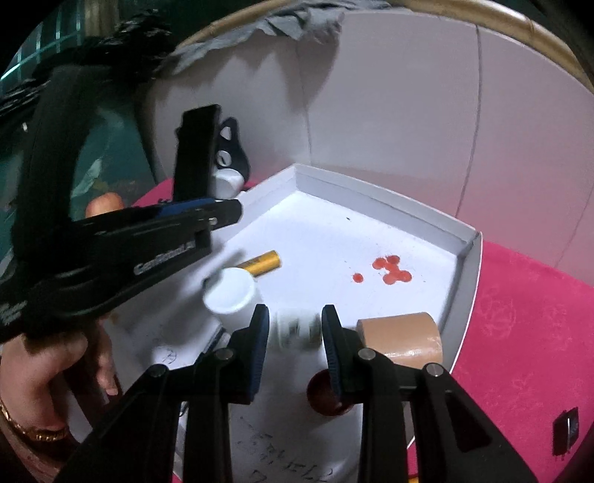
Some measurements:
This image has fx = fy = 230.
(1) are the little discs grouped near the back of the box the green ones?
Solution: No, the little discs grouped there are red.
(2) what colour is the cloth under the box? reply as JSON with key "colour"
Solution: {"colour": "pink"}
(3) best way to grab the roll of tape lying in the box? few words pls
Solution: Grip across its curved sides, gently
(4) How far from the camera would you say the tray located at <385, 207> is?
Solution: around 9.6 inches
(5) Of pixel <252, 349> and pixel <449, 261>, which is a longer way from the camera?
Solution: pixel <449, 261>
